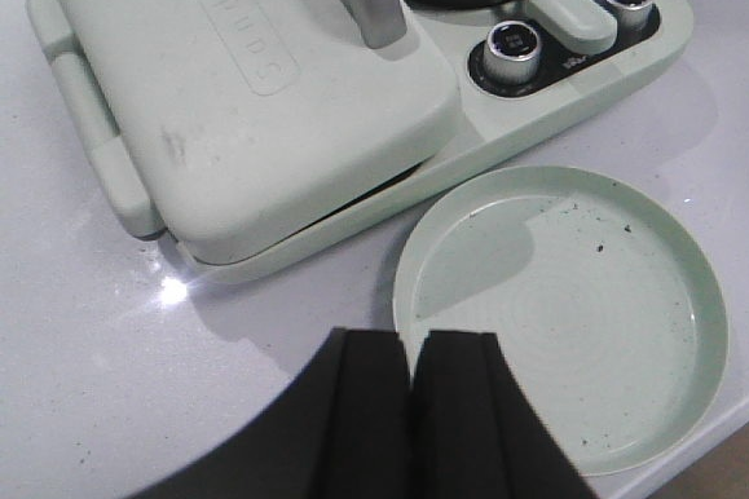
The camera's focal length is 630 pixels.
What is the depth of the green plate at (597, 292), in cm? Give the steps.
True span ~ 18.4 cm
Edges: (427, 214), (712, 397)
Apparent span = sqrt((712 - 427)**2 + (397 - 214)**2) = 339 px
Depth = focal length * true span / apparent span = 630 * 18.4 / 339 = 34.2 cm
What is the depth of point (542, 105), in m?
0.376
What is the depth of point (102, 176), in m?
0.325
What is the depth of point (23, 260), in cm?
39.3
